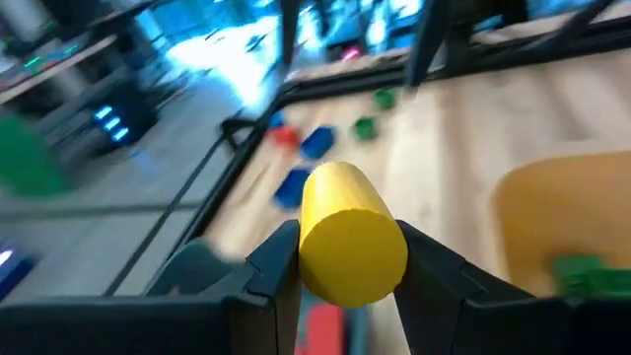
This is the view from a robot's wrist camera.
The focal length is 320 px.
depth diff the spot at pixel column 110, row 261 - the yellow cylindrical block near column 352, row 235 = 5.8 ft
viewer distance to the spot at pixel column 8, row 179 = 9.0 ft
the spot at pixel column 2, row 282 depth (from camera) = 6.2 ft
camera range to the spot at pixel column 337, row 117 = 2.0 ft
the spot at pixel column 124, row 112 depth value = 10.3 ft
